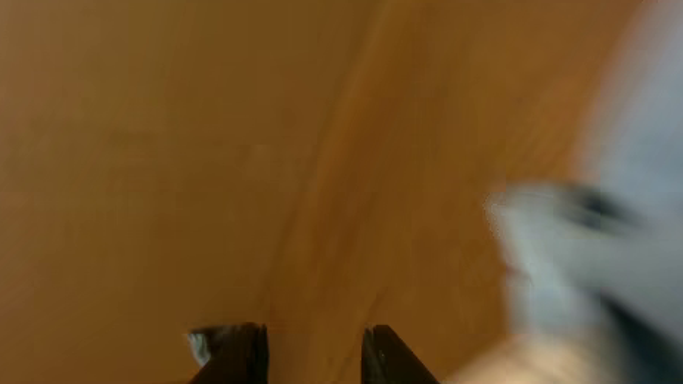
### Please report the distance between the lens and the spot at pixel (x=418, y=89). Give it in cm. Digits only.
44

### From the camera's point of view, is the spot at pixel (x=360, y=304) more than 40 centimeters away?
Yes.

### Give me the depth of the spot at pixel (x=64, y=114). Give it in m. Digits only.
0.55

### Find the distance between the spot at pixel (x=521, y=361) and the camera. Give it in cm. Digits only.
31

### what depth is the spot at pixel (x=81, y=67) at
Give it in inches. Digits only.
20

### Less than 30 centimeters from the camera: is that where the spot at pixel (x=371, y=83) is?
No.

